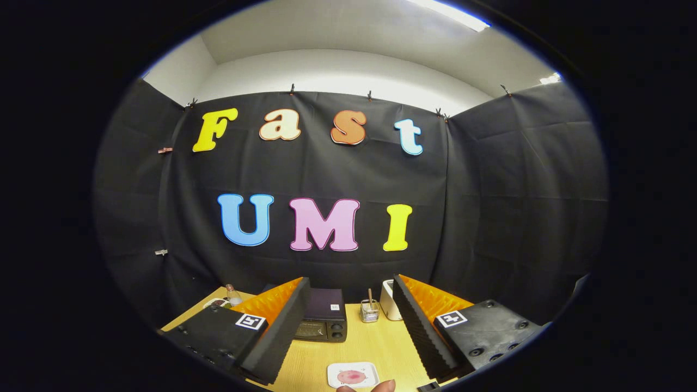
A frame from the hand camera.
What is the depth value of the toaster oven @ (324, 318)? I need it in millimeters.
Looks like 455 mm.
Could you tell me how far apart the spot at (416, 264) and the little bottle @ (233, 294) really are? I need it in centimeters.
Just about 103.4 cm.
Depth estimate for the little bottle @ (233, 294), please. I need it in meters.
Looks like 0.517 m.
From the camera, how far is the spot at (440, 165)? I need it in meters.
The camera is 1.126 m from the spot at (440, 165).
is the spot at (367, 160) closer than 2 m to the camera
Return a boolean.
True
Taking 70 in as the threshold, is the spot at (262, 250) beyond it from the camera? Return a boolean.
False
